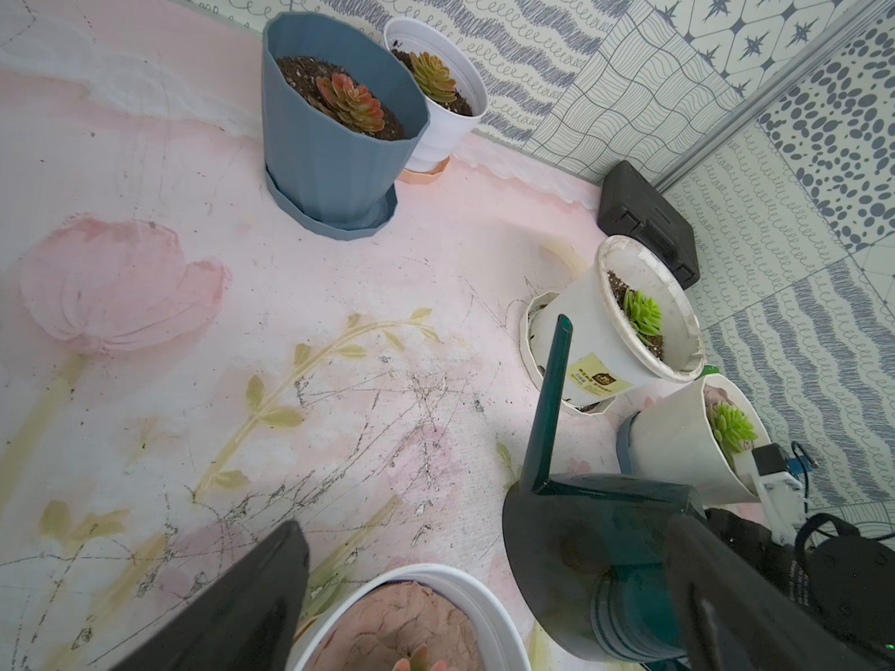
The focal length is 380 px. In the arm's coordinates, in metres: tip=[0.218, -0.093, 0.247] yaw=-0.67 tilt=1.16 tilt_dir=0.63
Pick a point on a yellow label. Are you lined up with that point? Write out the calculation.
Yellow label: at (598, 378)
Spot straight below the gripper: (309, 584)
Gap right in the picture: about 0.244 m
Gap up in the picture: about 0.181 m
Picture right, in the arm's axes = (cos(yaw), sin(yaw)) = (cos(-0.67), sin(-0.67)) = (0.784, -0.621)
Picture up, in the arm's axes = (-sin(yaw), cos(yaw)) = (0.621, 0.784)
Move = gap right * picture right + gap up * picture up = 0.244 * (0.784, -0.621) + 0.181 * (0.621, 0.784) = (0.304, -0.010) m
New position = tip + move = (0.218, -0.093) + (0.304, -0.010) = (0.522, -0.103) m
Length of the move = sqrt(0.304^2 + (-0.010)^2) = 0.304 m
Lined up (within 0.02 m)? 0.304 >= 0.02, so no
